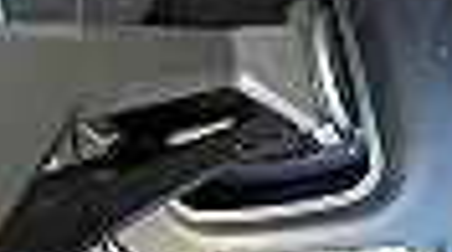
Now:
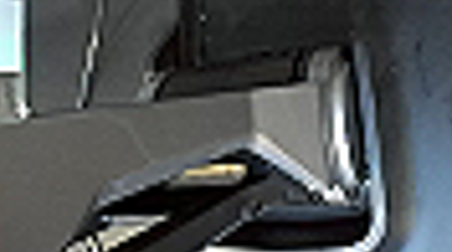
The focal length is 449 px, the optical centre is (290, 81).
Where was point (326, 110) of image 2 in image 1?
[310, 57]
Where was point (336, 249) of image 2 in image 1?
[338, 193]
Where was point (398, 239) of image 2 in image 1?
[397, 175]
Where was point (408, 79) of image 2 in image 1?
[389, 20]
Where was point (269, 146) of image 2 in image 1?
[255, 84]
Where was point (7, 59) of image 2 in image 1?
out of view
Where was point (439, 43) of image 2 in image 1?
out of view
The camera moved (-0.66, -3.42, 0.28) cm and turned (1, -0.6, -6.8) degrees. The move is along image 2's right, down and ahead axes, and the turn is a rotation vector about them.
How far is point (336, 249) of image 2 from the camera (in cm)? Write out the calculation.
Same point in image 1: (338, 193)
Lens distortion: small
Corrected for the turn = (338, 193) rotated by (-1, 0.6, 6.8) degrees = (329, 207)
Parallax in y = 207 - 249 = -42 px
Pixels from centre = 207 - 81 = 126 px
Depth = (focal length * move down - pixels from centre * move ahead) / parallax = (449 * (-3.42) - 126 * 0.28) / (-42) = (-1535.58 - 35.28) / (-42) = -1570.86 / (-42) = 37.4 cm
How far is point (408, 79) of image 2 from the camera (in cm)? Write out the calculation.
Same point in image 1: (389, 20)
Lens distortion: small
Corrected for the turn = (389, 20) rotated by (-1, 0.6, 6.8) degrees = (400, 40)
Parallax in y = 40 - 79 = -39 px
Pixels from centre = 40 - 81 = -41 px
Depth = (focal length * move down - pixels from centre * move ahead) / parallax = (449 * (-3.42) - (-41) * 0.28) / (-39) = (-1535.58 - (-11.48)) / (-39) = -1524.1 / (-39) = 39.1 cm
